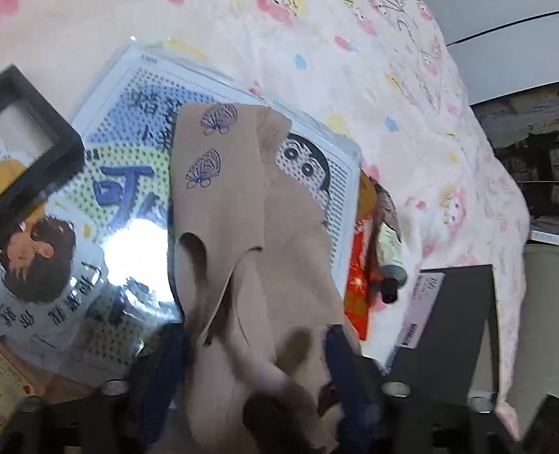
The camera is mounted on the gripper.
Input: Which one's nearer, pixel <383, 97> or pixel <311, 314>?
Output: pixel <311, 314>
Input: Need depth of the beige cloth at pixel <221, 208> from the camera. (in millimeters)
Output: 110 mm
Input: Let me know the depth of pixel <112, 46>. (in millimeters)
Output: 121 mm
